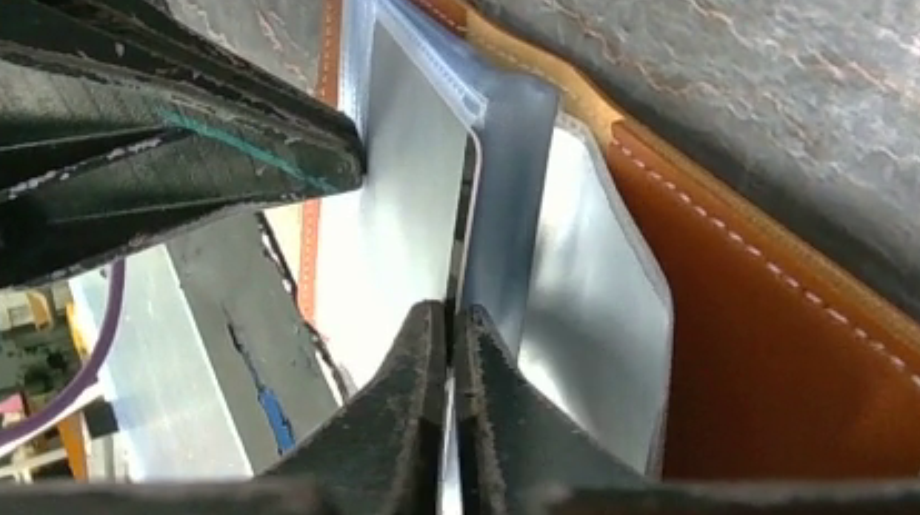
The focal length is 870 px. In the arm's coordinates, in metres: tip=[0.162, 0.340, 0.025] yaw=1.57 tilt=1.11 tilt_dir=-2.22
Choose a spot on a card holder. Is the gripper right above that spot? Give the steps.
Card holder: pixel (807, 378)
Spot straight below the gripper: (523, 302)
Gap right in the image: about 0.062 m
Gap up in the image: about 0.014 m, after correcting for the viewing angle (in raw pixels, the point is below the landing spot)
Image right, in the arm's axes = (cos(yaw), sin(yaw)) = (cos(1.57), sin(1.57)) = (0.001, 1.000)
Image up, in the arm's axes = (-sin(yaw), cos(yaw)) = (-1.000, 0.001)
Move = gap right * image right + gap up * image up = 0.062 * (0.001, 1.000) + 0.014 * (-1.000, 0.001) = (-0.014, 0.062) m
Goal = tip + move = (0.162, 0.340) + (-0.014, 0.062) = (0.148, 0.402) m
Distance to move = sqrt((-0.014)^2 + 0.062^2) = 0.064 m
Lined up (within 0.02 m)? 0.064 >= 0.02, so no
